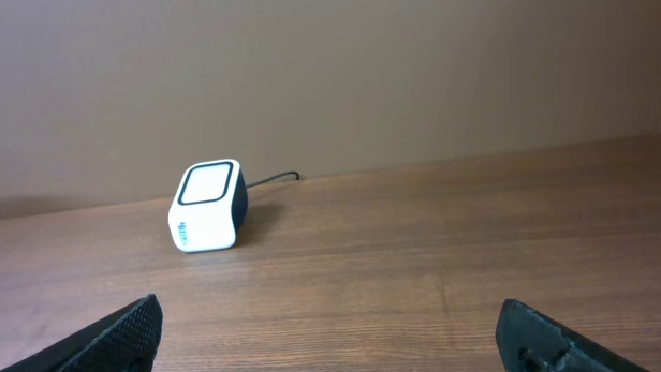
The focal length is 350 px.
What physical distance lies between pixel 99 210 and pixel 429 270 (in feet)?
2.068

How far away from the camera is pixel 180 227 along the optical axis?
462 millimetres

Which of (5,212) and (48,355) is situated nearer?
(48,355)

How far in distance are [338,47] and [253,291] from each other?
38.0 centimetres

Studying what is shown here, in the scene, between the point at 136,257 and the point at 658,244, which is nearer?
the point at 658,244

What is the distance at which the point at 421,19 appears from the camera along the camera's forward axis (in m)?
0.518

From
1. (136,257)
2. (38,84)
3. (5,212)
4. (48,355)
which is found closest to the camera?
(48,355)

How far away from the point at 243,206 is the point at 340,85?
24.8cm

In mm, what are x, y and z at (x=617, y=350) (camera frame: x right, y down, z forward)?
(216, 124, 260)

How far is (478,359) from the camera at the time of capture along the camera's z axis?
0.887 ft

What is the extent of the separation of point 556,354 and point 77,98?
0.744m

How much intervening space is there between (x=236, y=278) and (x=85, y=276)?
0.231m

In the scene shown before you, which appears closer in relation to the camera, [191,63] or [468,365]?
[468,365]

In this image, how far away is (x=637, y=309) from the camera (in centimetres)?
28.8

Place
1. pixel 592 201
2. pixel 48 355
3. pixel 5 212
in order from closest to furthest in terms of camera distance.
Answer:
pixel 48 355 → pixel 592 201 → pixel 5 212

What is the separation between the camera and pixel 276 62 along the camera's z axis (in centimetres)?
55.7

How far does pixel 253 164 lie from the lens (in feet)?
2.097

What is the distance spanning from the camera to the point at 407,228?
1.463 ft

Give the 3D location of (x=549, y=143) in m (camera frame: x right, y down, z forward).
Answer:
(0.374, -0.073, 0.590)

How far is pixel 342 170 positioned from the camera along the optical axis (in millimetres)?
635

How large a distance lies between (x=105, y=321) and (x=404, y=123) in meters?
0.560

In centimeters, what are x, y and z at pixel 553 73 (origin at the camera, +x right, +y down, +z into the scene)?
(34.8, -17.6, 54.1)

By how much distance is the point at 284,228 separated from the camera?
1.621ft
